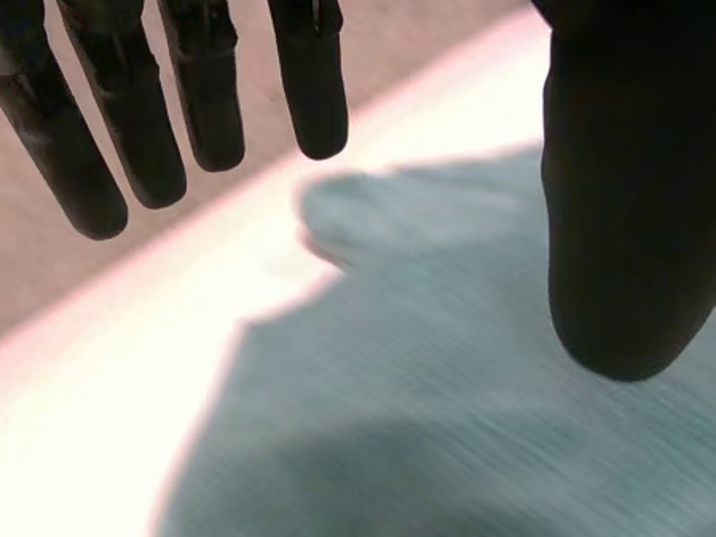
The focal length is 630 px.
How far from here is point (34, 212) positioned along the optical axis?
682mm

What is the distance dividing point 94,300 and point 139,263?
0.069 meters

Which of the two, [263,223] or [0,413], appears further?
[263,223]

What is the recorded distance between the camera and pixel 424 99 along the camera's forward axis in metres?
0.854

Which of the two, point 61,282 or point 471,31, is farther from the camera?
point 471,31

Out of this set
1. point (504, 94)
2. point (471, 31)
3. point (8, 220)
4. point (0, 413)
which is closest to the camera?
point (0, 413)

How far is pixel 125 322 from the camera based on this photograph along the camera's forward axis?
2.012 ft

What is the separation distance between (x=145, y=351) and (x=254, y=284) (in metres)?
0.118

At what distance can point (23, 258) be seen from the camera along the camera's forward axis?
683 millimetres

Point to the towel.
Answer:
[436,497]

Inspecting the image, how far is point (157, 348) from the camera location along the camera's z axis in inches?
21.61

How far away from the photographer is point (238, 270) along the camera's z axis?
0.628 metres

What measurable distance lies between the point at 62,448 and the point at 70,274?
311 mm

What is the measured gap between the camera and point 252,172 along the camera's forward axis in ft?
2.690

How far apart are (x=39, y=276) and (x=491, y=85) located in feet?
1.977

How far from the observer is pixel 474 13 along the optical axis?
976 millimetres

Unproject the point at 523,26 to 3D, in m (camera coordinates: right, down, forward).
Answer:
(0.240, -0.353, 0.958)

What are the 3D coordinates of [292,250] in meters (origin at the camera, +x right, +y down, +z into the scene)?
(-0.066, -0.017, 0.626)
